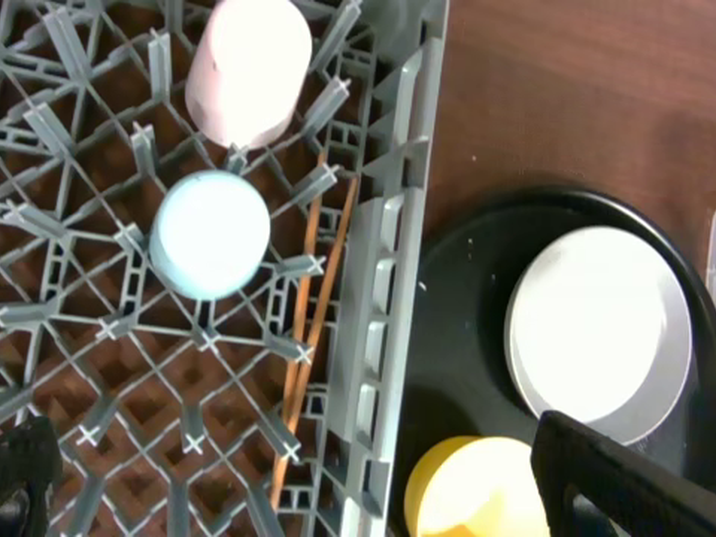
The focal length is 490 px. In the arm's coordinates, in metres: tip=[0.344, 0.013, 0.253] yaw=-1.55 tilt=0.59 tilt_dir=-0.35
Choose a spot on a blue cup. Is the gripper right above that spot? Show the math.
Blue cup: pixel (209, 234)
Where the gripper would land: (213, 347)
Error right in the image ≈ -0.010 m
Error up in the image ≈ 0.064 m
Image right, in the arm's axes = (cos(yaw), sin(yaw)) = (cos(-1.55), sin(-1.55)) = (0.021, -1.000)
Image up, in the arm's axes = (-sin(yaw), cos(yaw)) = (1.000, 0.021)
Move = error right * image right + error up * image up = -0.010 * (0.021, -1.000) + 0.064 * (1.000, 0.021) = (0.064, 0.011) m
Goal = tip + move = (0.344, 0.013) + (0.064, 0.011) = (0.408, 0.024) m
Length of the move = sqrt(0.064^2 + 0.011^2) = 0.065 m
Lined up (within 0.02 m)? 0.065 >= 0.02, so no
